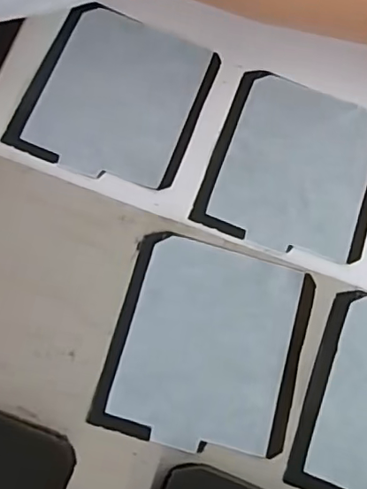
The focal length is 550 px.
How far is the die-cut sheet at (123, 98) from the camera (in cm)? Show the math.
Edges: (35, 74), (190, 136)
True size ≈ 12.8 cm
Apparent size = sqrt((190 - 35)^2 + (136 - 74)^2) = 167 px
Distance from the camera = focal length * true size / apparent size = 550 * 12.8 / 167 = 42.2 cm
